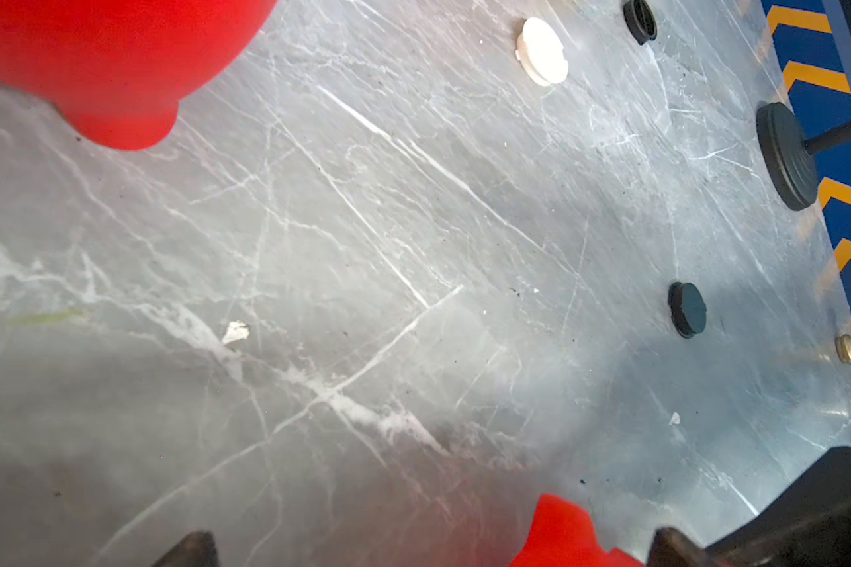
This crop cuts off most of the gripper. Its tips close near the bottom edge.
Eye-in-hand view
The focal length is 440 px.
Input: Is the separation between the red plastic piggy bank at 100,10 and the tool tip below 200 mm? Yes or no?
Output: Yes.
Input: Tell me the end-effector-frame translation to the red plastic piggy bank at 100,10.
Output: Left: 56 mm, then up: 95 mm, then forward: 24 mm.
